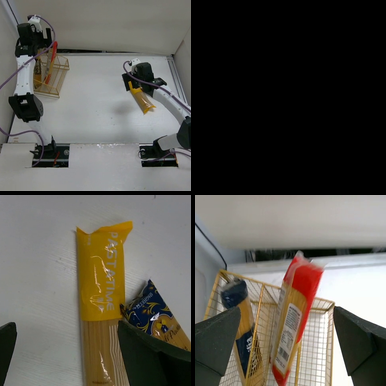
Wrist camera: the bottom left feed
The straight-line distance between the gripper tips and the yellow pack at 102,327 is 14 centimetres.
